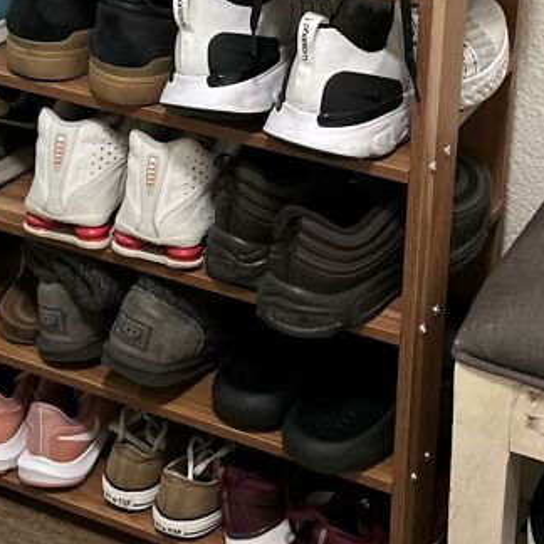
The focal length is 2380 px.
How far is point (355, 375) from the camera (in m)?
2.110
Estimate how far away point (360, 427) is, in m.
2.059
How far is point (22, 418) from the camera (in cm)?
230.4
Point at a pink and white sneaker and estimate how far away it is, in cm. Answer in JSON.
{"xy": [76, 178], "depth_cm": 210.5}
